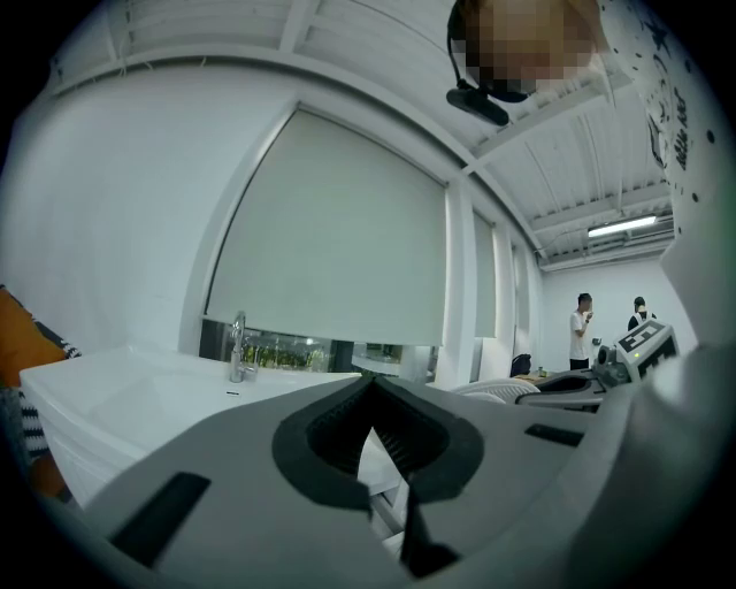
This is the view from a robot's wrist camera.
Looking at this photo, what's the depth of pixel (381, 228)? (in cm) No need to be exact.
111

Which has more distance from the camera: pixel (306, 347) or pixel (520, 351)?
pixel (520, 351)

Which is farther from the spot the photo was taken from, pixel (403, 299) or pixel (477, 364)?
pixel (477, 364)

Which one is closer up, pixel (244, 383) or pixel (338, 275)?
pixel (244, 383)

